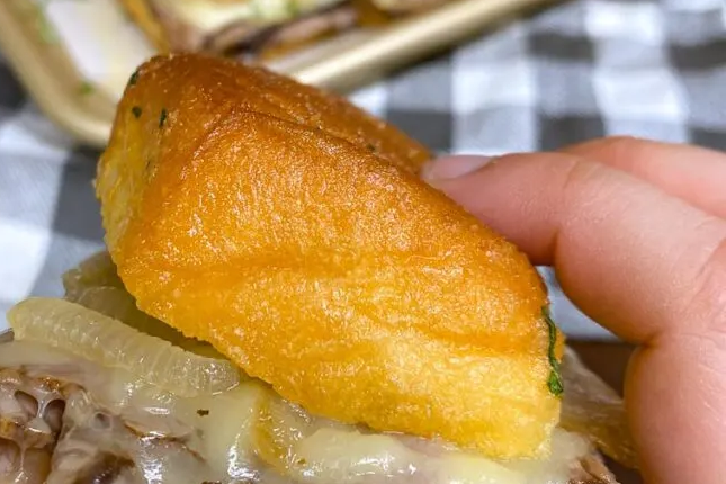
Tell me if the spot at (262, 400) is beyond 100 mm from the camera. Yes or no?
Yes
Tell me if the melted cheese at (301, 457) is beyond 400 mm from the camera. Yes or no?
No
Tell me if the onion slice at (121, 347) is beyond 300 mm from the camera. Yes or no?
No
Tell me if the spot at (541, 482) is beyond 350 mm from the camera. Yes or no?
No
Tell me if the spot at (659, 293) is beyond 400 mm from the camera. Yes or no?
No
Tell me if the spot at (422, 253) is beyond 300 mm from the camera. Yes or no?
No
